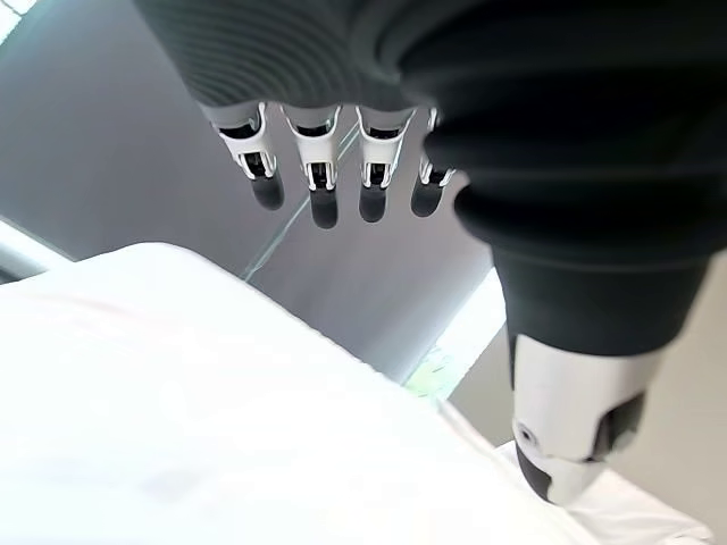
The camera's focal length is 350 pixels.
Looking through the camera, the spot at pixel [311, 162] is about 167mm away.
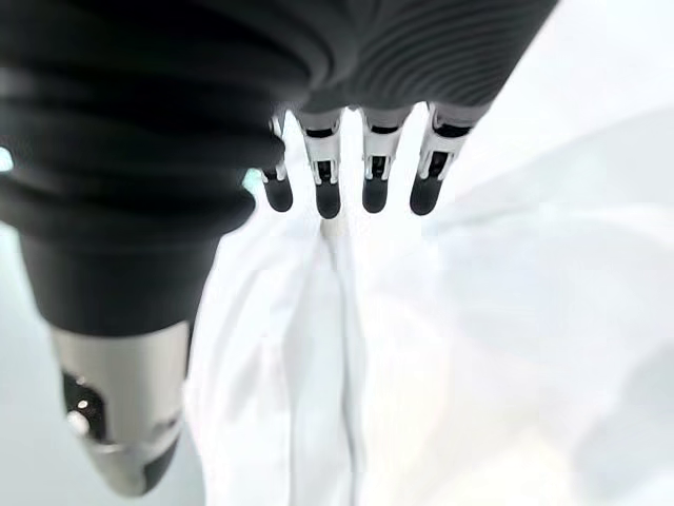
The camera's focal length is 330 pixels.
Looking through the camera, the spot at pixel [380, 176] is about 163mm away.
